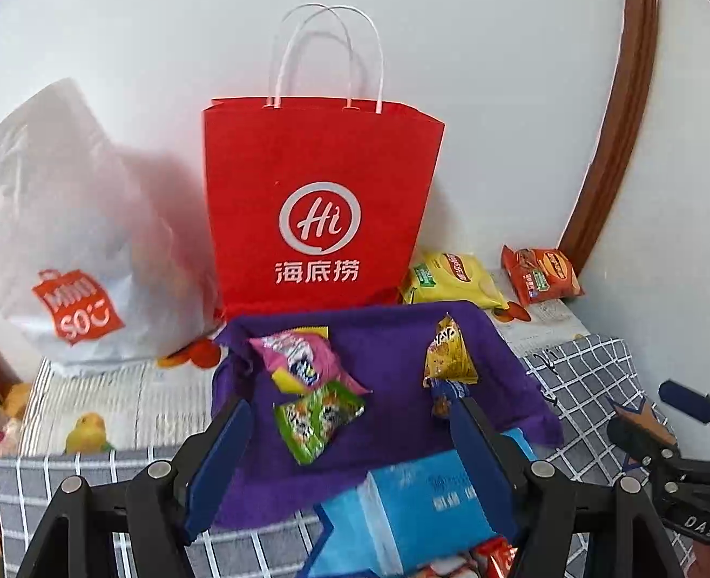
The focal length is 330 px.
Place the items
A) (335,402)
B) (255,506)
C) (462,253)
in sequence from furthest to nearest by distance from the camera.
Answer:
(462,253), (335,402), (255,506)

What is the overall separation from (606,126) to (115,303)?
833 millimetres

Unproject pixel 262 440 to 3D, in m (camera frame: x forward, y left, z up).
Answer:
(0.274, 0.085, -0.137)

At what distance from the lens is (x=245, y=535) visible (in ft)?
0.682

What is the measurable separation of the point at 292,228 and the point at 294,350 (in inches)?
4.82

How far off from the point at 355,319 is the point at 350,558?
10.73 inches

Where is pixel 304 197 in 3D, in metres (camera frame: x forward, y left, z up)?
(0.314, 0.049, 0.089)

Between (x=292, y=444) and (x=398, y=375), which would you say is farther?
(x=398, y=375)

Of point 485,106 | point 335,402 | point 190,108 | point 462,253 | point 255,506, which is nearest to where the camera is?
point 255,506

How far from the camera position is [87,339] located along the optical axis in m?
0.269

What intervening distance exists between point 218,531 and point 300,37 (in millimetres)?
495

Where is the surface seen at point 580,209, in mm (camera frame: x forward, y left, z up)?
(578, -478, 179)

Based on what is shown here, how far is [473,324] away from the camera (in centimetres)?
43.5

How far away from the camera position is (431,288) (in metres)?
0.460

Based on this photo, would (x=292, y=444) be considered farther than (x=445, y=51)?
No

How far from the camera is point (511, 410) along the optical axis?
33.5cm

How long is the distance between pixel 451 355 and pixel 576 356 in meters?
0.251

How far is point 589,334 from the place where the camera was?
497 mm

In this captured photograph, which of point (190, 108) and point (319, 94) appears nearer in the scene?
point (190, 108)

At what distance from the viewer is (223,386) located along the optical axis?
0.293 m

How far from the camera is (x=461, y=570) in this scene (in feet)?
0.535

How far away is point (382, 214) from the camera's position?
34.7 centimetres

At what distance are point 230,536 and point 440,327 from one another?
1.045 feet
